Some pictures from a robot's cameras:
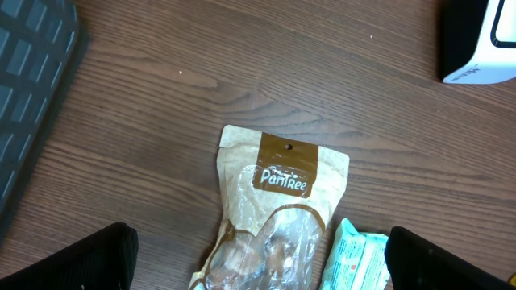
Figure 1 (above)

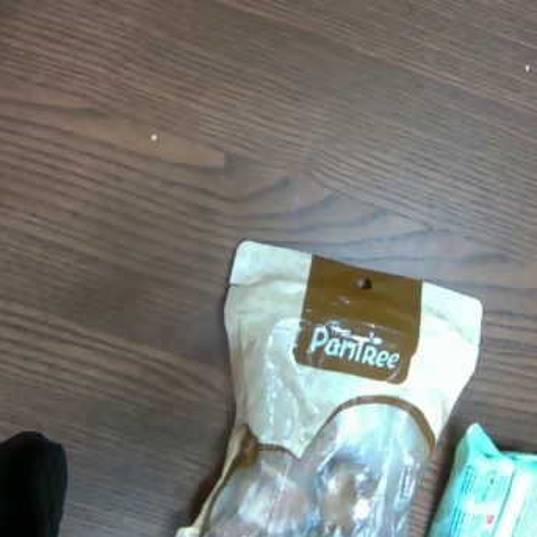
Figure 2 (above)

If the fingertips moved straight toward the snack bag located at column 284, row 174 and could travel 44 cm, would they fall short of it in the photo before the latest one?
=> No.
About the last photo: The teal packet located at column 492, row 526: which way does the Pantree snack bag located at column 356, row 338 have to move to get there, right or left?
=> right
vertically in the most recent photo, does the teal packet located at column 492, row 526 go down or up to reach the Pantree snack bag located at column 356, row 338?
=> up
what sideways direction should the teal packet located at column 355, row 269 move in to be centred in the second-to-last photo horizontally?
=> left
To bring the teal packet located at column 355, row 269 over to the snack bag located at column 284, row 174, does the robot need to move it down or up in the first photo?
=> up
